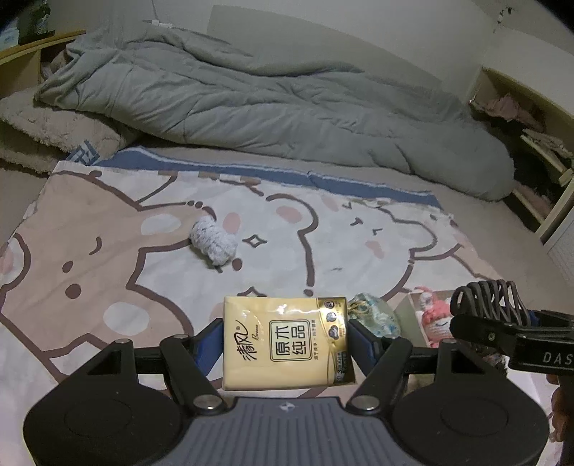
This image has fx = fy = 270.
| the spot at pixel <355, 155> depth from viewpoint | 0.714 m |
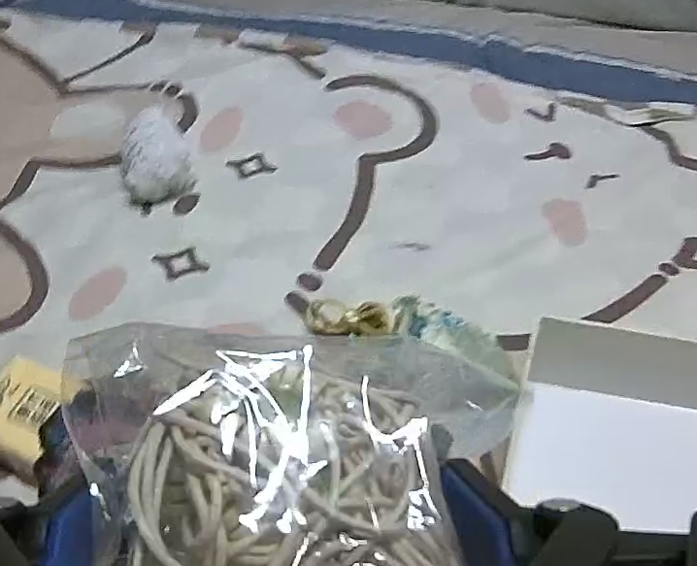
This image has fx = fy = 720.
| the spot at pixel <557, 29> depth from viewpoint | 0.678 m |
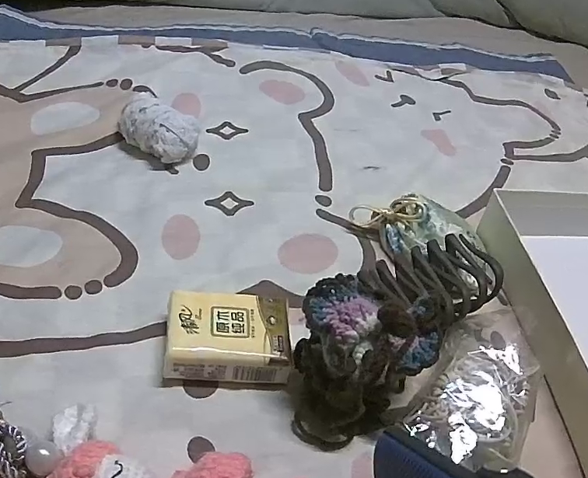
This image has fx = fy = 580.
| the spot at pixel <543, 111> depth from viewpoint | 0.694 m |
